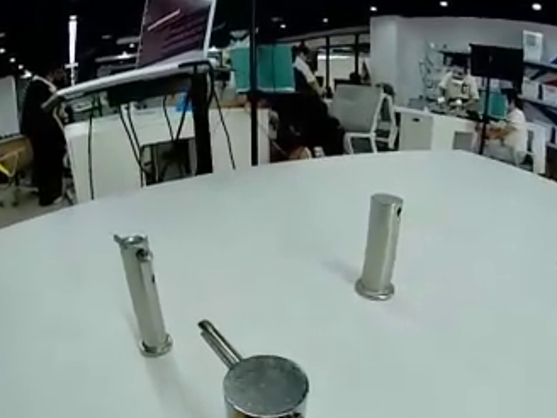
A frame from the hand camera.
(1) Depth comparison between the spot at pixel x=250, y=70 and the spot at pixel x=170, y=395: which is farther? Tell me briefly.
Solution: The spot at pixel x=250, y=70 is the more distant one.
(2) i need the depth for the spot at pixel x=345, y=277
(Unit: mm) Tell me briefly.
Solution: 247 mm or so.
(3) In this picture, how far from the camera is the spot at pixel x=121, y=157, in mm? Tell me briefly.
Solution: Roughly 1710 mm from the viewpoint.
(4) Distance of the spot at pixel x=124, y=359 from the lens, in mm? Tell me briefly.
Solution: About 163 mm from the camera.
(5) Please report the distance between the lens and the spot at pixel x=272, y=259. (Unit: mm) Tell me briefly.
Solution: Somewhere near 273 mm.
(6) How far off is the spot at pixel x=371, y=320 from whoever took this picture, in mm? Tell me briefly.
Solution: About 199 mm.
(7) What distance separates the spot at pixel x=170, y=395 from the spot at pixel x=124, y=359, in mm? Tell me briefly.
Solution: The distance is about 39 mm.
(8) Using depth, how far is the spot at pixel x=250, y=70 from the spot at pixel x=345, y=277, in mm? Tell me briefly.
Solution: Straight line: 1643 mm.
